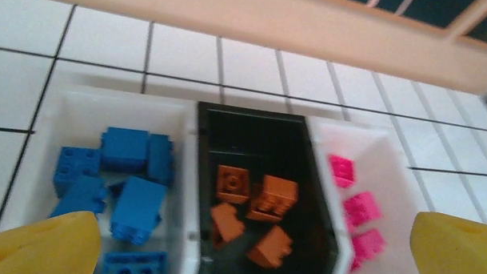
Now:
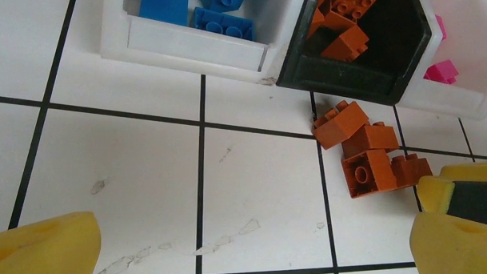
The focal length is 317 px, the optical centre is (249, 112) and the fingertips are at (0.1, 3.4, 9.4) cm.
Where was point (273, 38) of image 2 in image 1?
out of view
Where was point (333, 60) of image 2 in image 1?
out of view
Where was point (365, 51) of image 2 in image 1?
[290, 254]
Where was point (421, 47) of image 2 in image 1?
[329, 267]
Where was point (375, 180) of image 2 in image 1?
out of view
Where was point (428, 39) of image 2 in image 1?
[335, 258]
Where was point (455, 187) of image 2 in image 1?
out of view
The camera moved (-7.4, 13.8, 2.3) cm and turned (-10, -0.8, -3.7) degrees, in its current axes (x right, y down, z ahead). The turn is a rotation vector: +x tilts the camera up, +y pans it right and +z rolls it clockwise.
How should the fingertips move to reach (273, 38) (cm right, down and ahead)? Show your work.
Match in image 1: out of view, so can't triangulate
Depth ≈ 21.9 cm
Right of the camera = (x - centre x) · depth / focal length = (273 - 249) · 21.9 / 317 = 1.7 cm
Down from the camera = (y - centre y) · depth / focal length = (38 - 112) · 21.9 / 317 = -5.1 cm
From the fingertips = (right, down, depth) - fingertips = (1.7, -5.1, 21.9) - (0.1, 3.4, 9.4) = (1.6, -8.5, 12.5) cm
Between the fingers? no
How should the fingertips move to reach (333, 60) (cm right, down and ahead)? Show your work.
Match in image 1: out of view, so can't triangulate
Depth ≈ 24.4 cm
Right of the camera = (x - centre x) · depth / focal length = (333 - 249) · 24.4 / 317 = 6.5 cm
Down from the camera = (y - centre y) · depth / focal length = (60 - 112) · 24.4 / 317 = -4.0 cm
From the fingertips = (right, down, depth) - fingertips = (6.5, -4.0, 24.4) - (0.1, 3.4, 9.4) = (6.4, -7.4, 15.0) cm
Between the fingers? no
